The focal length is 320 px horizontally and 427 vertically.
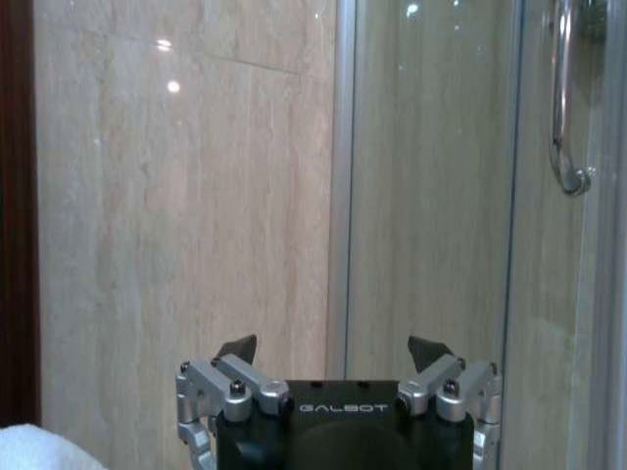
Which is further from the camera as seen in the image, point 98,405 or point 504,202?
point 98,405

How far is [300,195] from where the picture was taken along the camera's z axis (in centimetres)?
62.3

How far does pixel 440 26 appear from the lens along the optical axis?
0.426 metres

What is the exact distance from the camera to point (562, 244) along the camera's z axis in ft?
0.955

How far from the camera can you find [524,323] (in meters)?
0.311

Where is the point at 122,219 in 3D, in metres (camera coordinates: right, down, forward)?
(-0.320, -0.022, 0.518)

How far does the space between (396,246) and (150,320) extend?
1.387ft

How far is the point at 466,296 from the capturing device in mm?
368

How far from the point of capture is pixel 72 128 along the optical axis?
1.607 feet

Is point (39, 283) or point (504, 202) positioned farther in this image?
point (39, 283)

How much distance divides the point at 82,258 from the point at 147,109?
0.677 feet

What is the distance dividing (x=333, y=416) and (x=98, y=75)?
569 mm

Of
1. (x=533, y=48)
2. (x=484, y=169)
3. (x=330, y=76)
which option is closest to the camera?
(x=533, y=48)

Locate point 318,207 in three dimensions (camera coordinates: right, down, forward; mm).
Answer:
(1, -47, 637)

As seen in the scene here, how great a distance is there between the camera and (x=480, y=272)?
1.152 ft

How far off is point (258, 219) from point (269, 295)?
0.362 feet

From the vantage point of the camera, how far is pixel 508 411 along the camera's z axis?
32.0 centimetres

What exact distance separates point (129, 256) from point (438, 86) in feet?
1.684

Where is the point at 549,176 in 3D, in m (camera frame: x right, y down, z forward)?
(0.214, -0.043, 0.295)

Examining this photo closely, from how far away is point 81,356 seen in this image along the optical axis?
0.507 metres

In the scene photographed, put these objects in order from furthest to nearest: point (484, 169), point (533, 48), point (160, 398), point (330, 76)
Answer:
point (330, 76) > point (160, 398) > point (484, 169) > point (533, 48)

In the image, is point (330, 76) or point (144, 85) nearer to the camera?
point (144, 85)

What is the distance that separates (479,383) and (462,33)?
14.06 inches
